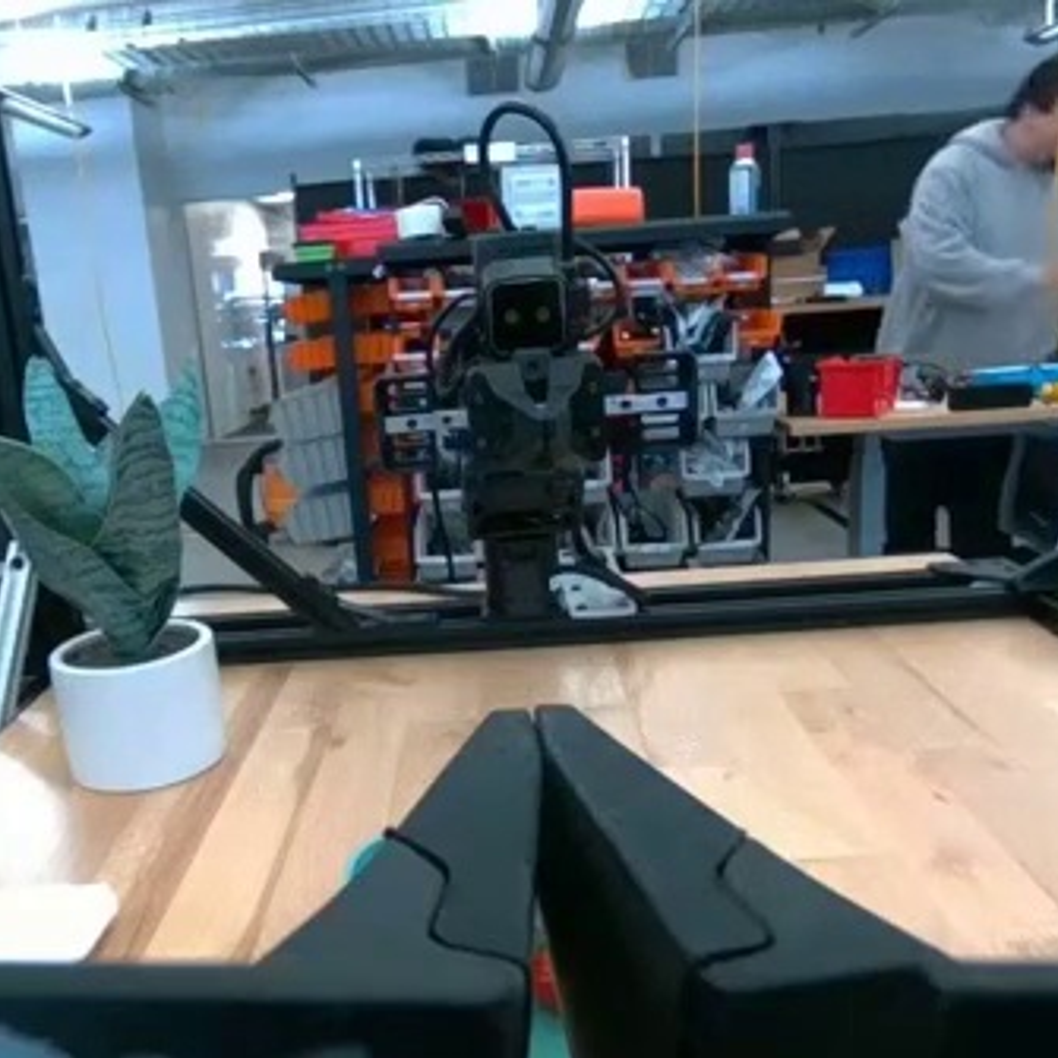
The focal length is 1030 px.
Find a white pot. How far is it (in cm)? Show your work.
Pixel: (140, 712)
Opposite edges: (60, 720), (219, 695)
Span in pixels = √((219 − 60)² + (720 − 695)²) = 161 px
Actual span ≈ 8.9 cm
Depth = focal length × actual span ÷ span in pixels = 1030 × 8.9 ÷ 161 = 56.9 cm
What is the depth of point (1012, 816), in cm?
47.4
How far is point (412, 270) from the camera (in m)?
2.587
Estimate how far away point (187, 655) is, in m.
0.580
